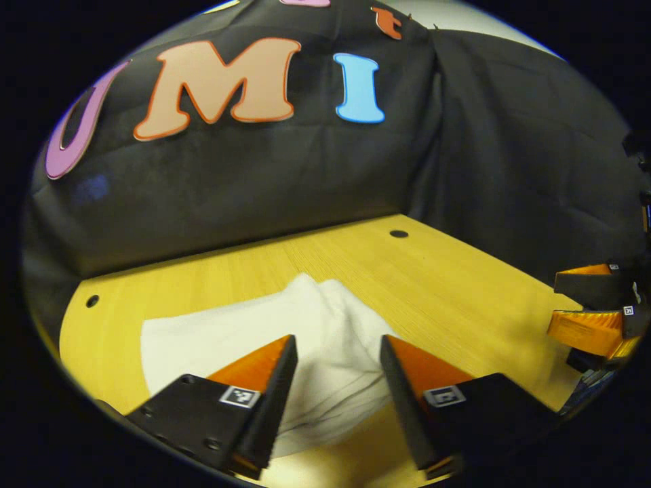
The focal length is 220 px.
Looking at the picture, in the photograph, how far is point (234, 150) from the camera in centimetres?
38.4

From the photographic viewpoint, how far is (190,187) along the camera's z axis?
1.237 feet

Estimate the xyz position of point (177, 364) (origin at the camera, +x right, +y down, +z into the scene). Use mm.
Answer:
(-185, 163, 177)

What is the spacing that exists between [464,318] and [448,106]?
0.77 meters

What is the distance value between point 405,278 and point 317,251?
0.20 metres

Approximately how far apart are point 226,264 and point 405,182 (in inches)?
23.04

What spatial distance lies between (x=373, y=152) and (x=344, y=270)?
0.38 m

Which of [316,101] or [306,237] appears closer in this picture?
[316,101]

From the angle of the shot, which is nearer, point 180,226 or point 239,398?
point 239,398

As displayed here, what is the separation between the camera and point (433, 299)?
0.32 m

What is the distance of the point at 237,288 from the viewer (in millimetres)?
358

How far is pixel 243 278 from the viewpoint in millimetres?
384

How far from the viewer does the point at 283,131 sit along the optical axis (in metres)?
0.41

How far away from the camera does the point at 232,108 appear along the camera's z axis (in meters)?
0.33

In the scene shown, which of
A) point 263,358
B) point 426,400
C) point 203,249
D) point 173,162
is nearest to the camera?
point 426,400

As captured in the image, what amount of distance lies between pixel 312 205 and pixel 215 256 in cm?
28.0

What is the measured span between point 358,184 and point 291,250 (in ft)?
0.91

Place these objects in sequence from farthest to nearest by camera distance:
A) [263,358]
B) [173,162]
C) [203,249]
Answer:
[203,249]
[173,162]
[263,358]

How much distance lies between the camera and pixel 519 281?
33.5 centimetres

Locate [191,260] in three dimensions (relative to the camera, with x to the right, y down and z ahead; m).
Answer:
(-0.313, 0.042, 0.436)

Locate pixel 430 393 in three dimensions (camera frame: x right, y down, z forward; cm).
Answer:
(4.3, 7.2, 6.3)

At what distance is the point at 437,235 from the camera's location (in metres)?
0.56
